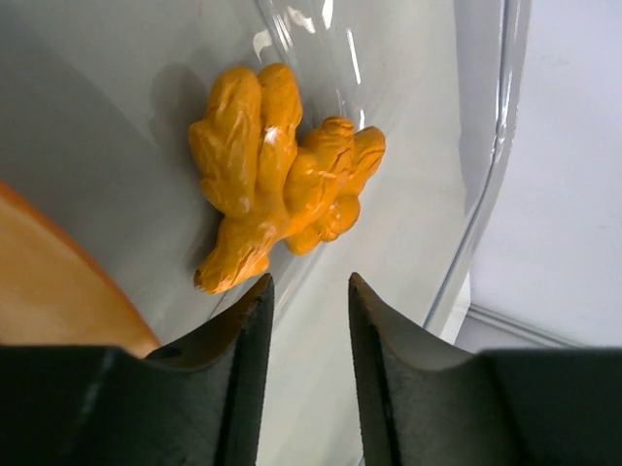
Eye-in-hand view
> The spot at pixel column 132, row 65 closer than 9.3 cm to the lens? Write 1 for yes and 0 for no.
0
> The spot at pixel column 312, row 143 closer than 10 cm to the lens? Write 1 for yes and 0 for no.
0
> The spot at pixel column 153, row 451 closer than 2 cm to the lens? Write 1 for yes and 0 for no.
0
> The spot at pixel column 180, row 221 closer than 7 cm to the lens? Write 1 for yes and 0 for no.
0
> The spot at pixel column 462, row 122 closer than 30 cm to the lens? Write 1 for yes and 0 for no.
0
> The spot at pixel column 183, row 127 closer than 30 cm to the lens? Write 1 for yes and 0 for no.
1
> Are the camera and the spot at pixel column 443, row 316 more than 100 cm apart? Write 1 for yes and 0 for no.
0
